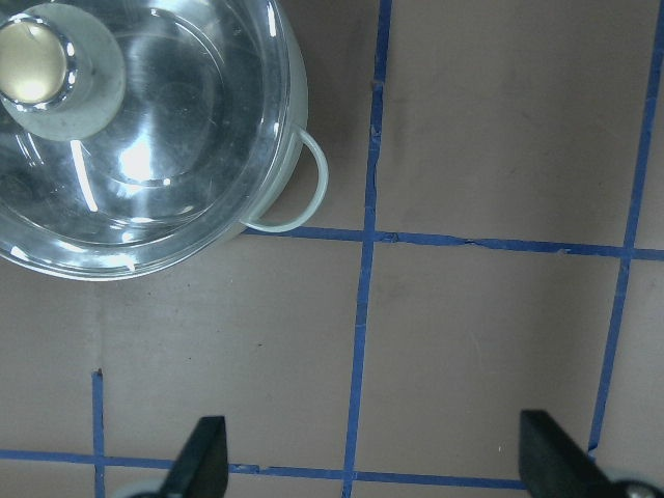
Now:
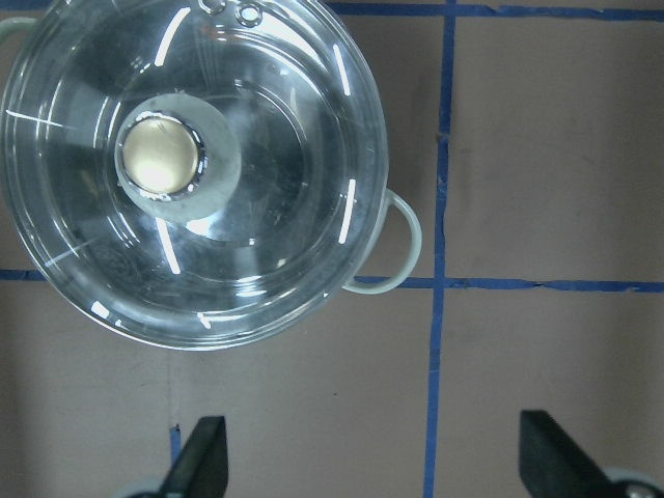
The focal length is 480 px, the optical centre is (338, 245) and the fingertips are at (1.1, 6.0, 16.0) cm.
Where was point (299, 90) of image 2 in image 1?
[216, 20]
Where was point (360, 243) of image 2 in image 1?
[261, 177]
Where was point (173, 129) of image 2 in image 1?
[42, 35]
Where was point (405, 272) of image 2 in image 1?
[310, 212]
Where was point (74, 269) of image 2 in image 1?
out of view
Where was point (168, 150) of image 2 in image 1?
[35, 57]
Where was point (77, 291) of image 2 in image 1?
out of view
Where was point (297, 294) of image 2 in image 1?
[197, 227]
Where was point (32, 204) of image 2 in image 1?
out of view
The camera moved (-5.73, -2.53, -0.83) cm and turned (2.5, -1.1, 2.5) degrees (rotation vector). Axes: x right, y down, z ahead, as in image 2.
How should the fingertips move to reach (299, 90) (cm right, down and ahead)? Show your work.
In image 1: (216, 20)
Lens distortion: small
Without the rotation = (216, 20) rotated by (-2.5, 1.1, -2.5) degrees = (219, 51)
Disparity in x = 219 - 299 = -80 px
Pixels from centre = 219 - 338 = -119 px
Depth = (focal length × move right - pixels from centre × move ahead) / disparity = (480 × (-5.73) - (-119) × (-0.83)) / (-80) = (-2750.4 - 98.77) / (-80) = -2849.17 / (-80) = 35.6 cm
Right of the camera = (x - centre x) × depth / focal length = (299 - 338) × 35.6 / 480 = -2.9 cm
Down from the camera = (y - centre y) × depth / focal length = (90 - 245) × 35.6 / 480 = -11.5 cm
Offset = (right, down, depth) - fingertips = (-2.9, -11.5, 35.6) - (1.1, 6.0, 16.0) = (-4.0, -17.5, 19.6) cm
Between the fingers? no
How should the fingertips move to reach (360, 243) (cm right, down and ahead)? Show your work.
In image 1: (261, 177)
Lens distortion: small
Without the rotation = (261, 177) rotated by (-2.5, 1.1, -2.5) degrees = (268, 202)
Disparity in x = 268 - 360 = -92 px
Pixels from centre = 268 - 338 = -70 px
Depth = (focal length × move right - pixels from centre × move ahead) / disparity = (480 × (-5.73) - (-70) × (-0.83)) / (-92) = (-2750.4 - 58.1) / (-92) = -2808.5 / (-92) = 30.5 cm
Right of the camera = (x - centre x) × depth / focal length = (360 - 338) × 30.5 / 480 = 1.4 cm
Down from the camera = (y - centre y) × depth / focal length = (243 - 245) × 30.5 / 480 = -0.1 cm
Offset = (right, down, depth) - fingertips = (1.4, -0.1, 30.5) - (1.1, 6.0, 16.0) = (0.3, -6.1, 14.5) cm
Between the fingers? no
